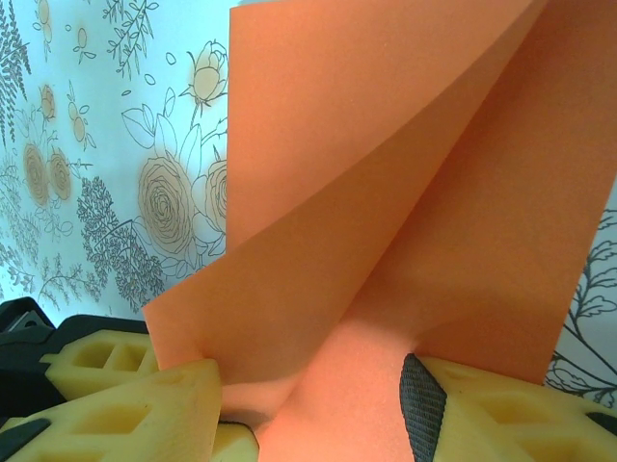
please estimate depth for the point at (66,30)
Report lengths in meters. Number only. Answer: 0.174
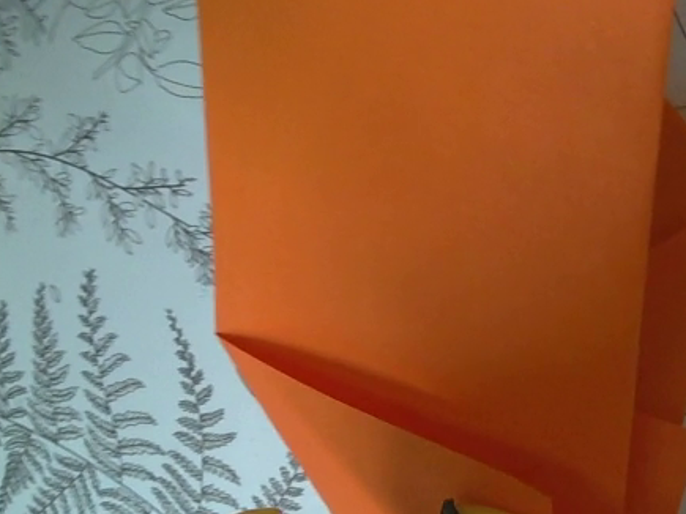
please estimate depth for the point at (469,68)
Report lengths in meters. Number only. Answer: 0.099
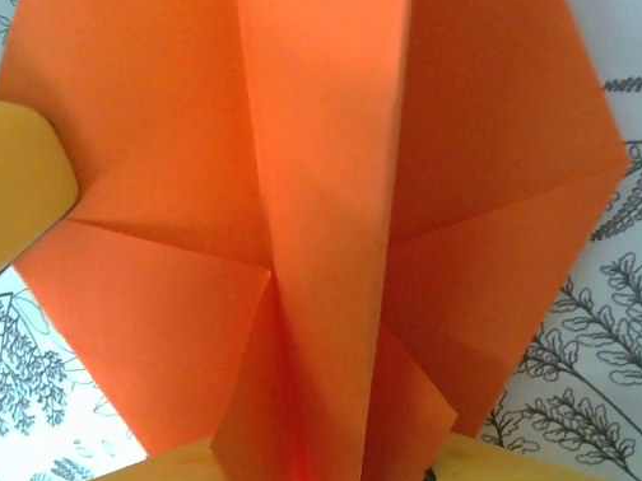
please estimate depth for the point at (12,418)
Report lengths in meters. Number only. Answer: 0.148
